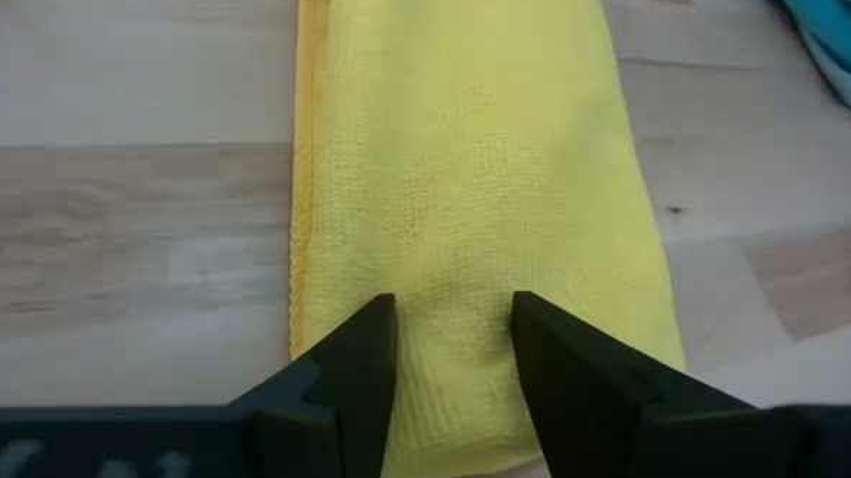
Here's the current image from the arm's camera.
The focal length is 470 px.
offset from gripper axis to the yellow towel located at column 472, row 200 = right 6mm / up 22mm
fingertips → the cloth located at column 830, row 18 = 309mm
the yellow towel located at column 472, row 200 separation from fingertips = 31mm
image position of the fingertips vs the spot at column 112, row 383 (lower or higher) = higher
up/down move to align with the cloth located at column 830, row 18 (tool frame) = up 80mm
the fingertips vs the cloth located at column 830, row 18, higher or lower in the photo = lower
